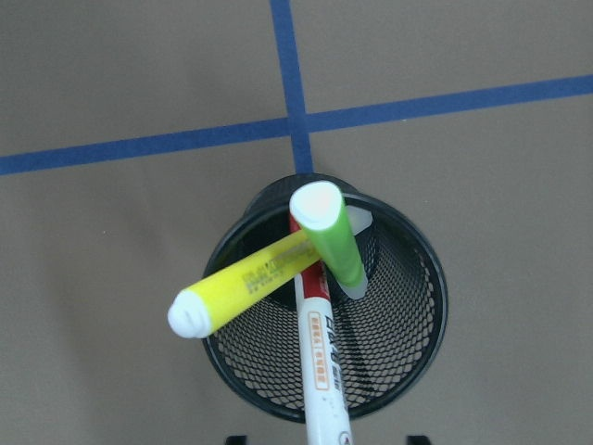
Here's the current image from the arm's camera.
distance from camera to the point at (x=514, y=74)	23 cm
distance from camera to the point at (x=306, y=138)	23 cm
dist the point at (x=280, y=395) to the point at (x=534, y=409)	19 cm
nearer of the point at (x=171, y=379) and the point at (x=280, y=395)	the point at (x=280, y=395)
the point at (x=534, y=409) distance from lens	27 cm
